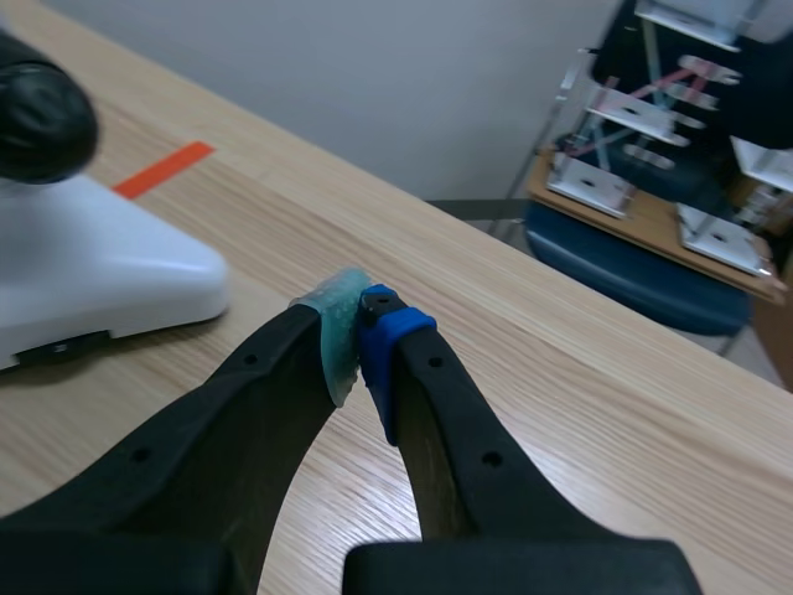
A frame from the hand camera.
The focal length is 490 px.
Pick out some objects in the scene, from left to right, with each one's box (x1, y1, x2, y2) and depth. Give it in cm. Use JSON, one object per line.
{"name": "white plastic device", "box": [0, 175, 229, 369], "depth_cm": 24.3}
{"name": "wooden board", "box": [0, 0, 793, 595], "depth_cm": 30.9}
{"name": "orange tape strip", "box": [113, 141, 214, 200], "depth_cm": 37.6}
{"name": "dark blue chair", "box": [525, 202, 751, 338], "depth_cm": 87.6}
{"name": "wooden board", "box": [528, 152, 784, 302], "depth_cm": 96.2}
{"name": "white plastic device", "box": [546, 152, 631, 218], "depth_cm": 99.4}
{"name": "dark blue chair", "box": [590, 0, 793, 150], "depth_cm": 93.0}
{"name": "white metal bracket", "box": [664, 83, 719, 112], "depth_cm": 94.1}
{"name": "white plastic device", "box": [678, 203, 769, 276], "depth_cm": 93.8}
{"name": "white plastic device", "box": [731, 136, 793, 192], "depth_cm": 90.6}

